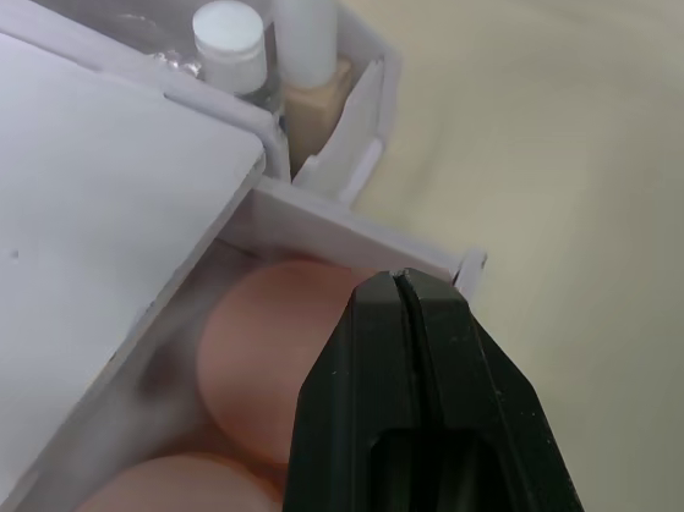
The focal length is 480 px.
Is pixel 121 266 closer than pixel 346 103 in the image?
Yes

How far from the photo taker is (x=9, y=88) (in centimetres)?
13.7

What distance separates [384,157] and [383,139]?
0.110 ft

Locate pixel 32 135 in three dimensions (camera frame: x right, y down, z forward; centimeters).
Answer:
(-8.3, -3.3, 13.0)

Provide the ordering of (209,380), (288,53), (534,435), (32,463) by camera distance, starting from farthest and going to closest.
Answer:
(288,53) → (209,380) → (32,463) → (534,435)

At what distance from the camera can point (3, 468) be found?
3.50 inches

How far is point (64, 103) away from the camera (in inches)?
5.36

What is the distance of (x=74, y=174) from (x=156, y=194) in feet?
0.075

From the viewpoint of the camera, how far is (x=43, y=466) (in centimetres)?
9.2

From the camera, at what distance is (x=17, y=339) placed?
10.1cm

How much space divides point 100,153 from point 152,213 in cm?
2.6

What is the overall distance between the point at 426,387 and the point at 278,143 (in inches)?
3.58

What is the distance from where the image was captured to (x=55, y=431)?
93 millimetres

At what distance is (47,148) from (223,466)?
93 millimetres

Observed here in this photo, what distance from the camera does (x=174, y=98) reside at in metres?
0.134

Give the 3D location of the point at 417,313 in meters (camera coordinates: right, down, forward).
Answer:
(0.011, 0.009, 0.072)

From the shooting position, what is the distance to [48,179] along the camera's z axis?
0.122 meters

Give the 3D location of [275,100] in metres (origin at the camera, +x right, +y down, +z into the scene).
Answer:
(-0.026, -0.060, 0.187)

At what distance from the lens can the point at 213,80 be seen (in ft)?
0.529

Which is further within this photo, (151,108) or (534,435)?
(151,108)

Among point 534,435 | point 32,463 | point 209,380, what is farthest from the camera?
point 209,380

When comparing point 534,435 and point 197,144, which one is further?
point 197,144
